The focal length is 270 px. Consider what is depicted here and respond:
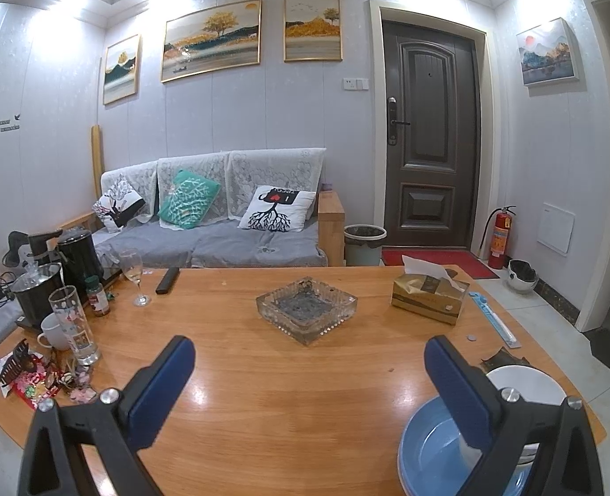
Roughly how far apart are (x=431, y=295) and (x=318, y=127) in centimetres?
156.5

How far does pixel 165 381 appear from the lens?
82 millimetres

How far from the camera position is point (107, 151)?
5.981 feet

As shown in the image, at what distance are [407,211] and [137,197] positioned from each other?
2.150 m

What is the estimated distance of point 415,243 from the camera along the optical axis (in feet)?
7.210

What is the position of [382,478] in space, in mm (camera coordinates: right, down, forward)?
(87, 262, 217)

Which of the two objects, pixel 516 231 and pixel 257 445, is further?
pixel 516 231

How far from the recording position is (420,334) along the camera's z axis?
18.59 inches

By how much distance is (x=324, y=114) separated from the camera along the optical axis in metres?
1.719

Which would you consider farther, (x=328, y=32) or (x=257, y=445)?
(x=328, y=32)

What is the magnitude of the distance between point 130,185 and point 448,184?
2588 millimetres

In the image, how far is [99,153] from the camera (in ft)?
5.879

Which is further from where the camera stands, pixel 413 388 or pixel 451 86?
pixel 451 86

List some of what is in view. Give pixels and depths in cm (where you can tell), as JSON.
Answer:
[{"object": "blue plate", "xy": [431, 458], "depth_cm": 21.8}, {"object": "glass ashtray", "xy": [306, 307]}, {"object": "white bowls", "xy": [528, 383], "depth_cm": 19.8}, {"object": "gold tissue box", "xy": [429, 299], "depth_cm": 50.8}]

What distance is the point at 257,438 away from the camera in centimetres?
28.2

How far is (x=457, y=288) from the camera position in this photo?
0.483 m

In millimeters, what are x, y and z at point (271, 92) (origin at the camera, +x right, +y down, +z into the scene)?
(-240, -1093, 1675)

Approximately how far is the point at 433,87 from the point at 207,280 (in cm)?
218.8
